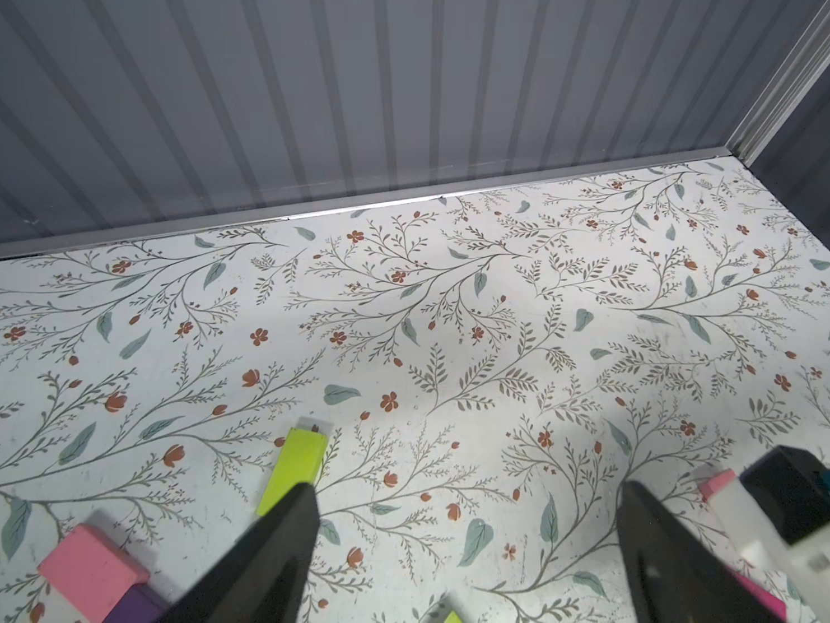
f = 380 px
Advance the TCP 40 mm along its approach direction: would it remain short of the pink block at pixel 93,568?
yes
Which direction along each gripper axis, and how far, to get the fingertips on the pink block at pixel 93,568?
Go 24.3 cm left, 17.8 cm down and 7.9 cm forward.
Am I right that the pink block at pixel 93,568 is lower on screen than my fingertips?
Yes.
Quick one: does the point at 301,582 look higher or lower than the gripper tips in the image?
In the image, the point at 301,582 appears lower than the gripper tips.
